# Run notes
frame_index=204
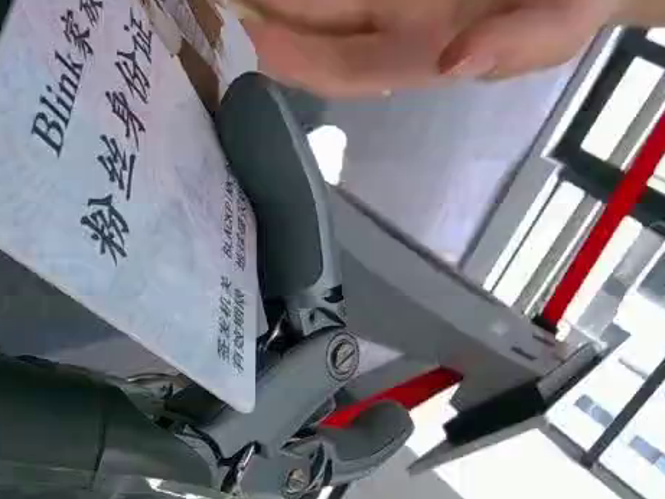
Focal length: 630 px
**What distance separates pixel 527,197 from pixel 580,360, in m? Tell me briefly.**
Just about 2.20 m.

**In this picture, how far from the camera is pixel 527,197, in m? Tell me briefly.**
Maybe 3.27 m.

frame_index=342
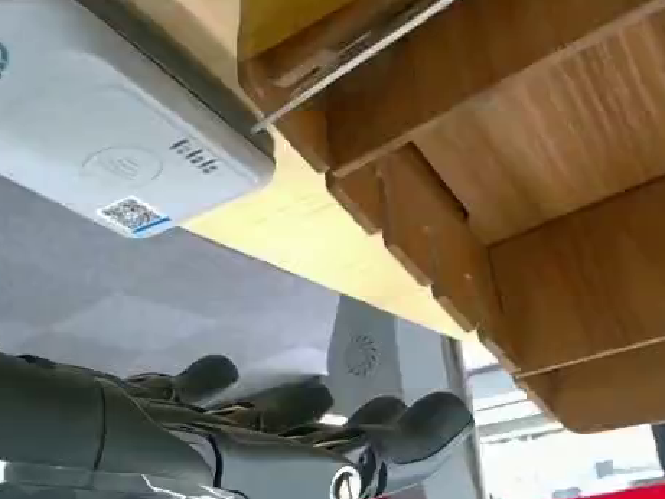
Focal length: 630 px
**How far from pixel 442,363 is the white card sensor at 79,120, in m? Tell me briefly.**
Straight line: 1.31 m.

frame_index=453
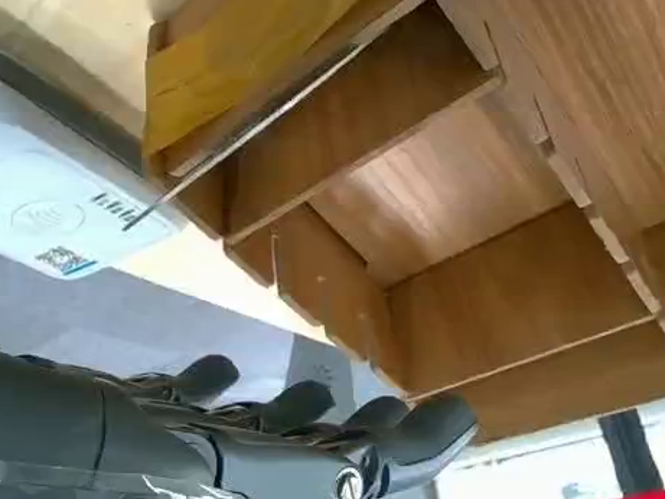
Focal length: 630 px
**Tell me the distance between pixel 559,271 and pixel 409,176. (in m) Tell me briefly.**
Somewhere around 0.06 m.

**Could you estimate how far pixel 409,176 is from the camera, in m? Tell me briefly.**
Roughly 0.22 m.

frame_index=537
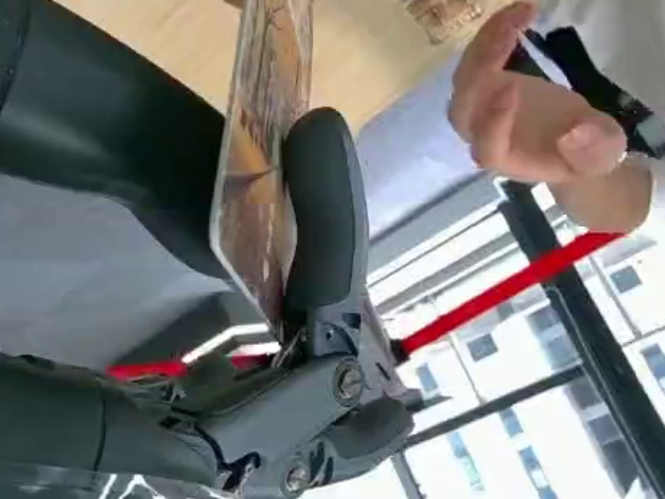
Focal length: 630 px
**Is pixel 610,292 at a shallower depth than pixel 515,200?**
no

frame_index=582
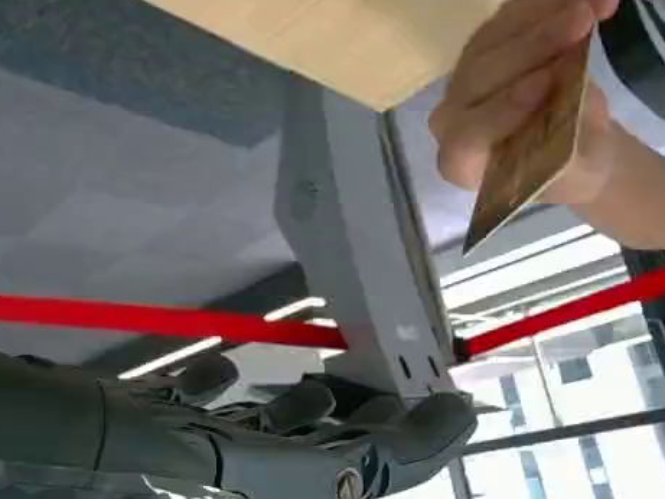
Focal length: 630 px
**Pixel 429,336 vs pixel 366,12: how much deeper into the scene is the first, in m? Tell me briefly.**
That's about 0.83 m.

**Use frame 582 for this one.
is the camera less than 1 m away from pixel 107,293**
no

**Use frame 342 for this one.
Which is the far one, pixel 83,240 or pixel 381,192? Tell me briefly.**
The more distant is pixel 83,240.

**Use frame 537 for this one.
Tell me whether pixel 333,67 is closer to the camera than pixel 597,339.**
yes

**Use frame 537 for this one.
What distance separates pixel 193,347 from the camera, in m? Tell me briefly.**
Around 3.25 m.

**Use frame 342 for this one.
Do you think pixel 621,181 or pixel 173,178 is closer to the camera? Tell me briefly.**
Pixel 621,181 is the nearer one.

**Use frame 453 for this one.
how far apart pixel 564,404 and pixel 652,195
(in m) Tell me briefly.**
Estimated: 0.08 m.

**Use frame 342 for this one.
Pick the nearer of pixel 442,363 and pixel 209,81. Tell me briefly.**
Pixel 209,81 sits closer.

